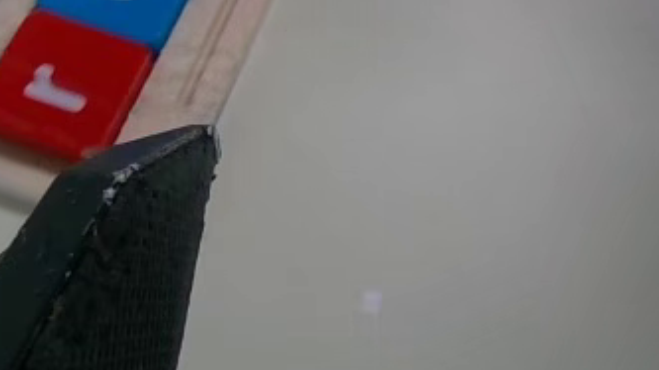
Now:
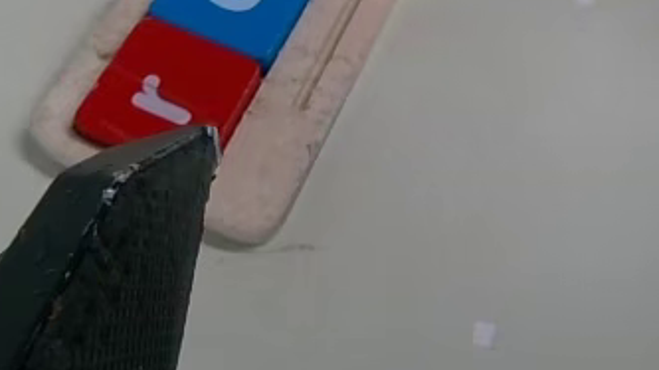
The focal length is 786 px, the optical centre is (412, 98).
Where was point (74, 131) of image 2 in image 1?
out of view
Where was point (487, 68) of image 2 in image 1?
[365, 51]
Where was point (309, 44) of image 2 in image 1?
[193, 39]
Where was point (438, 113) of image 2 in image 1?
[320, 98]
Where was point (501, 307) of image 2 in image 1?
[387, 274]
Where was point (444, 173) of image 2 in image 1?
[328, 154]
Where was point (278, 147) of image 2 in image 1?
hidden
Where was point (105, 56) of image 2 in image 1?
out of view
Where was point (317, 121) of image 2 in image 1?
[205, 113]
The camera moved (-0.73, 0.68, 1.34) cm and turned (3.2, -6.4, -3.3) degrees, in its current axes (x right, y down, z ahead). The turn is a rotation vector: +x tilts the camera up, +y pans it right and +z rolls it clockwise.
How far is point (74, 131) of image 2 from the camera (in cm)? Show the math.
In image 1: out of view, so can't triangulate
Depth by eye ~ 16.7 cm
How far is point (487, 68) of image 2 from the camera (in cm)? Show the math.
In image 1: (365, 51)
Lens distortion: small
With the camera's turn undone = (365, 51) rotated by (-3.2, 6.4, 3.3) degrees = (454, 95)
Parallax in x = 454 - 487 = -33 px
Pixels from centre = 454 - 412 = 42 px
Depth = (focal length * move right - pixels from centre * move ahead) / parallax = (786 * (-0.73) - 42 * 1.34) / (-33) = (-573.78 - 56.28) / (-33) = -630.06 / (-33) = 19.1 cm
